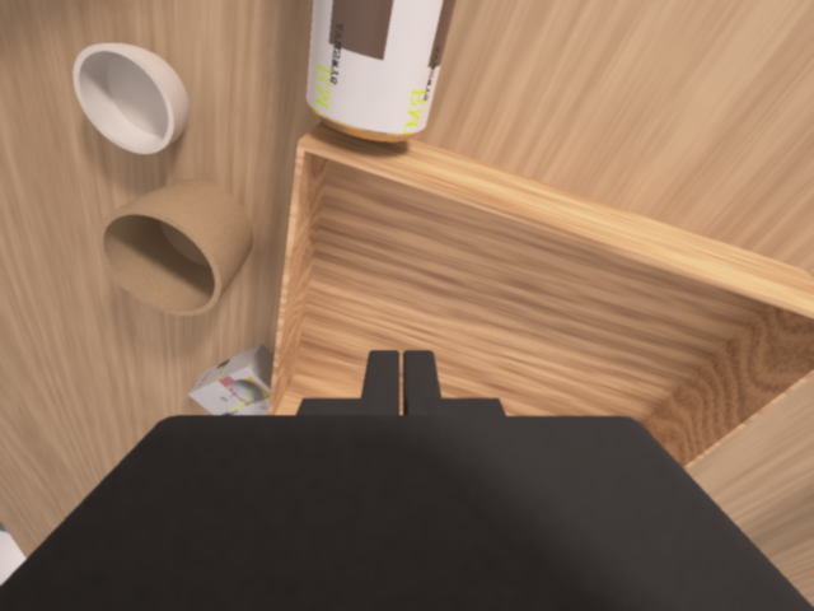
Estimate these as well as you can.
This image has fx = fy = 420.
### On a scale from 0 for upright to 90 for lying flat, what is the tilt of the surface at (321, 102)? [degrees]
55

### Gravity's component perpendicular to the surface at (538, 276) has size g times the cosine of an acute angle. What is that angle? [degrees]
0

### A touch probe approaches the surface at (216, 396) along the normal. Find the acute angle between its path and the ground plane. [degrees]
88

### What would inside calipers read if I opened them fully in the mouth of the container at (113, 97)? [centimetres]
4.4

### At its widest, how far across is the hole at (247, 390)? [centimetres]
2.5

